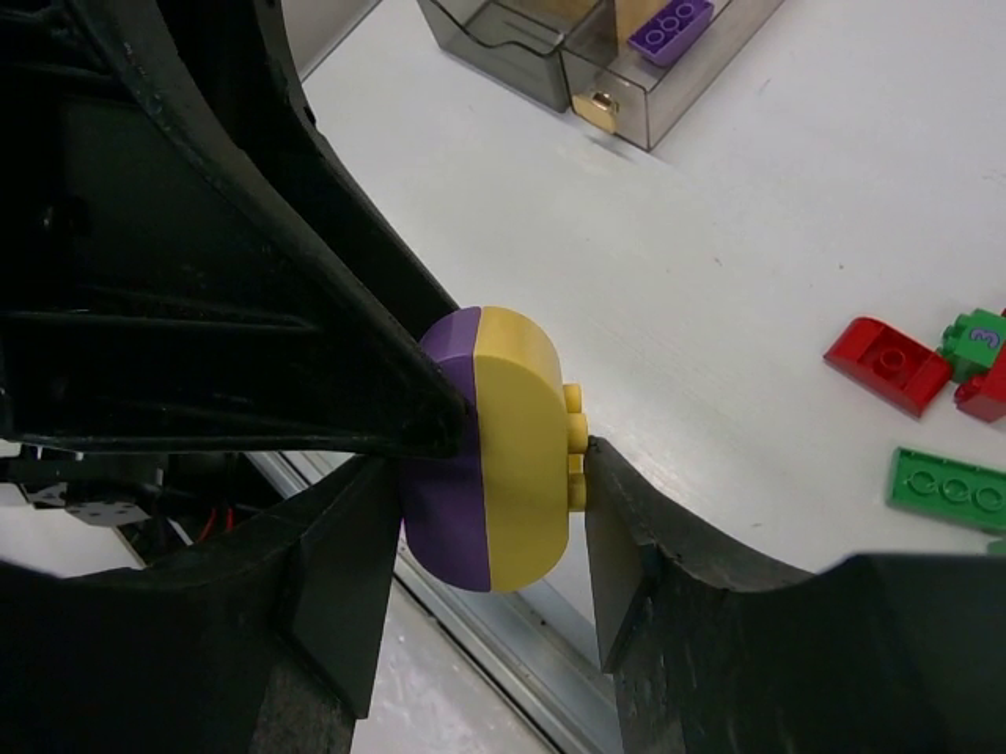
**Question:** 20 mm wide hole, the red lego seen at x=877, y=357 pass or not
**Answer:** no

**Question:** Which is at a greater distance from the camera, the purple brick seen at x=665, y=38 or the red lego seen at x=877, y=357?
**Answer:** purple brick

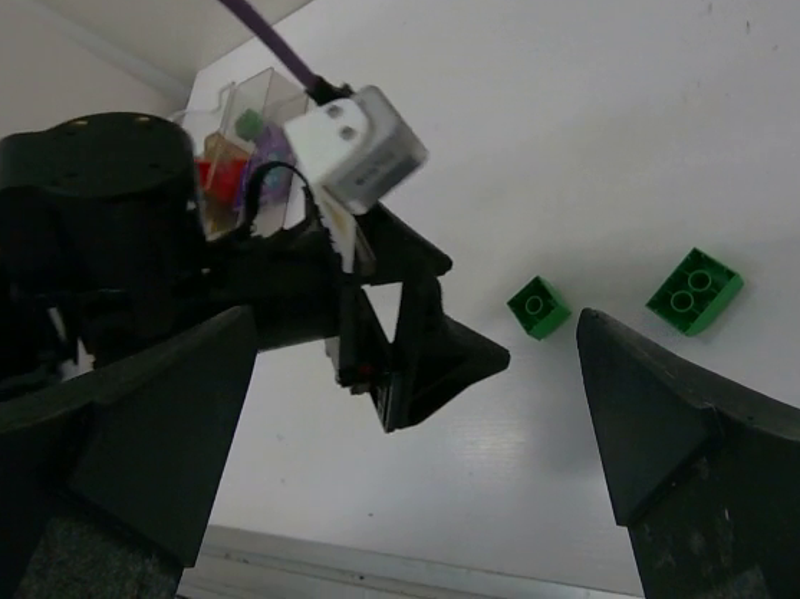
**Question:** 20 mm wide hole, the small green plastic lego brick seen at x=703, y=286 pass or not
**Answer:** no

